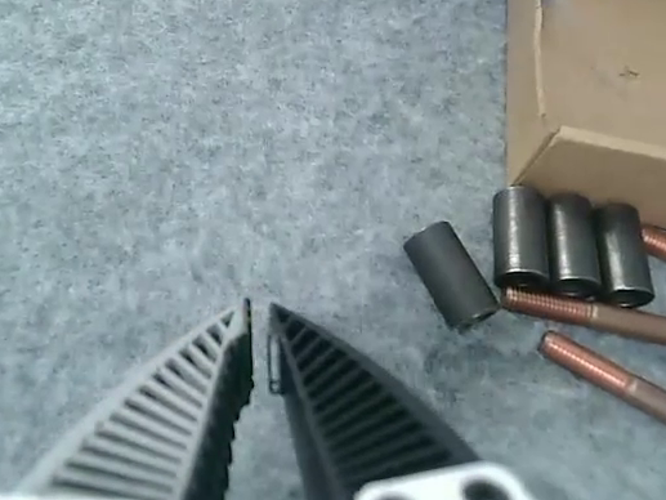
Q1. Which object has the greater depth, the spot at pixel (488, 41) or the sleeves at (571, 245)?
A1. I'd go with the spot at pixel (488, 41).

Q2. depth from camera for the spot at pixel (282, 52)
Measure in cm. Roughly is fine.
A2. Around 22 cm.

Q3. Please verify whether the lens is less than 9 cm from the cardboard box at (644, 181). (Y/N)
A3. N

Q4. delta depth the spot at pixel (604, 458) vs the spot at pixel (307, 335) in cm? Roughly is fine.
A4. The spot at pixel (604, 458) is 7 cm farther back.

Q5. I'm wondering how far the spot at pixel (245, 293) is from the cardboard box at (644, 181). Measure in cm. Roughly is fine.
A5. Straight line: 14 cm.

Q6. whether the spot at pixel (245, 293) is farther from the viewer than the spot at pixel (559, 14)
(Y/N)
A6. N

Q7. Please determine how far apart the spot at pixel (559, 14) and the sleeves at (571, 245) are. Measure in cm. Roughly is fine.
A7. approx 13 cm

Q8. Distance from the spot at pixel (307, 335) to the spot at pixel (608, 344) in cm? Roughly is fine.
A8. Around 13 cm, point to point.

